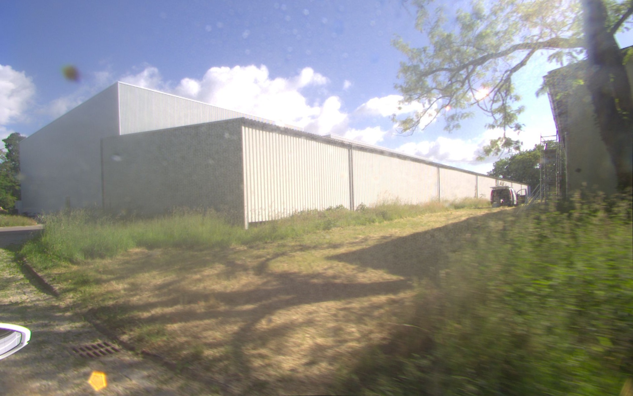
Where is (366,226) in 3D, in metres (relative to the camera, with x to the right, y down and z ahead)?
(2.15, 0.93, 14.03)

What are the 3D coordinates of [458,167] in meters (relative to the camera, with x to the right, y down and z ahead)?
(15.44, -3.77, 35.23)

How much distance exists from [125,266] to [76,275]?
100cm

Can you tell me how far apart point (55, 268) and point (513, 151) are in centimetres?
1360

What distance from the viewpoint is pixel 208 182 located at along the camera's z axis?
13918mm

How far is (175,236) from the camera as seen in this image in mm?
9836

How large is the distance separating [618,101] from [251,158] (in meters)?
10.6

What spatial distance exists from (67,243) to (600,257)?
11332 millimetres

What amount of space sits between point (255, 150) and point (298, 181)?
276 cm

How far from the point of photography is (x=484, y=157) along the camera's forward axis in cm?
1254

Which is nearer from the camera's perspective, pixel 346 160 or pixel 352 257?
pixel 352 257

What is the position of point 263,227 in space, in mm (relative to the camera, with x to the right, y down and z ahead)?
(-2004, 842, 12072)

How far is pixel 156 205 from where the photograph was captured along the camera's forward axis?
16828 millimetres

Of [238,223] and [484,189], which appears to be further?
[484,189]

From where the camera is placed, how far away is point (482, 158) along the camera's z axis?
12578 millimetres

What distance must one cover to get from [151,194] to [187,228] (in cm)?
840

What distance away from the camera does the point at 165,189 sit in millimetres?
16152

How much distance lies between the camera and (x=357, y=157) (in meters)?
19.0

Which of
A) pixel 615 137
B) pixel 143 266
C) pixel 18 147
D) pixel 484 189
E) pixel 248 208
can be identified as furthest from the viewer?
pixel 18 147

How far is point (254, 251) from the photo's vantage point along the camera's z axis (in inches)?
327

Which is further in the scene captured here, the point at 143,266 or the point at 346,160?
the point at 346,160

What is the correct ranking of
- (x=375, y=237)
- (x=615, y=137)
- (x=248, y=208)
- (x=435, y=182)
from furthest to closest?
(x=435, y=182)
(x=248, y=208)
(x=375, y=237)
(x=615, y=137)

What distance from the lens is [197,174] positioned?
14.4 meters
